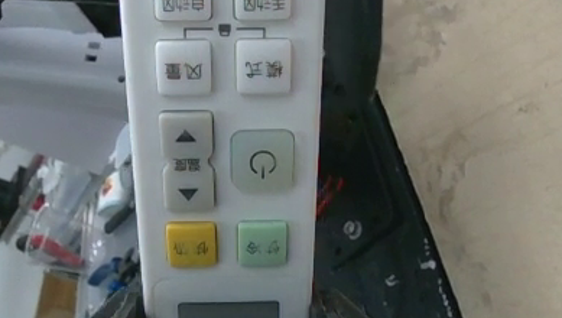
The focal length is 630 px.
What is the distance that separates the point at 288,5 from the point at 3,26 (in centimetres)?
37.3

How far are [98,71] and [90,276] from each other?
1.589ft

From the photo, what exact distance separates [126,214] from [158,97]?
751 mm

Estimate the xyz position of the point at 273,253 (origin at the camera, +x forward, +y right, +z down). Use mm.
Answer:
(126, -2, 19)

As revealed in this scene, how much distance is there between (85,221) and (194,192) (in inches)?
36.35

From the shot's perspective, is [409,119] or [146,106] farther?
[409,119]

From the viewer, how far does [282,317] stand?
0.434 feet

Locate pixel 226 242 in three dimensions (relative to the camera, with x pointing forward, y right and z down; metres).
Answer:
(0.125, -0.011, 0.017)

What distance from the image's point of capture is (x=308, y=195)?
0.402 feet

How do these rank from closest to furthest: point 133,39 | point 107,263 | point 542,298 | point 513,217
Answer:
1. point 133,39
2. point 542,298
3. point 513,217
4. point 107,263

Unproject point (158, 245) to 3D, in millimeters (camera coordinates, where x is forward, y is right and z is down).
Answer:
(123, -24, 17)

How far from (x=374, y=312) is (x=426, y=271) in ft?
0.16

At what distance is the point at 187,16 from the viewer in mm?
105

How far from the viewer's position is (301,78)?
0.371ft

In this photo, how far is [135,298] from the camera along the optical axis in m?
0.12

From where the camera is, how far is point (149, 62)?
0.11 metres

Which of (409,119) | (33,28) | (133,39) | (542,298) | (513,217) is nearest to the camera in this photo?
(133,39)

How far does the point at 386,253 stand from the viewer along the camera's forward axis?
0.44 metres

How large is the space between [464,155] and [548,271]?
10.0cm

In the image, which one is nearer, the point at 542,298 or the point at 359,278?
the point at 542,298

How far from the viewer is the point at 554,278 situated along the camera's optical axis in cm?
33.5

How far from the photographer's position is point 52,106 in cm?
45.4

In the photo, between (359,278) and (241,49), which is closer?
(241,49)
